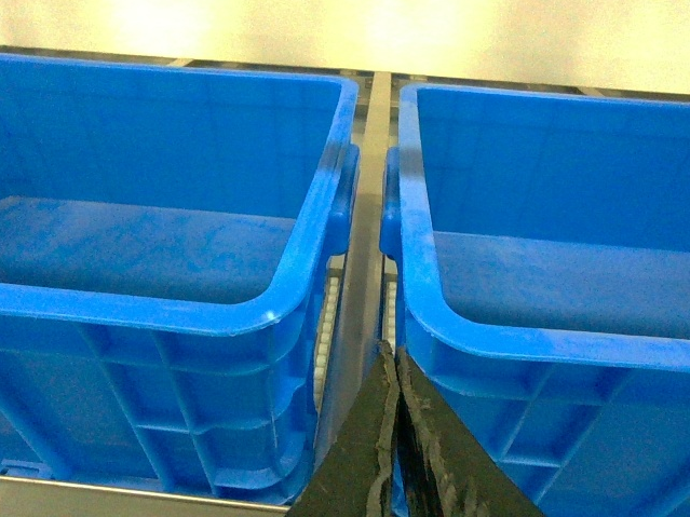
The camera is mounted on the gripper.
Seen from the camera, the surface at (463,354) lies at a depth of 15.6 centimeters.
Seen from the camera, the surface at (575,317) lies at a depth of 40.8 centimeters.
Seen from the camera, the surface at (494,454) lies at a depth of 18.8 centimeters.
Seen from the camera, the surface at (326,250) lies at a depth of 25.9 centimeters.
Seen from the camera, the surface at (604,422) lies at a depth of 17.0 centimeters.
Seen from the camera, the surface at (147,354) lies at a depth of 16.9 centimeters.
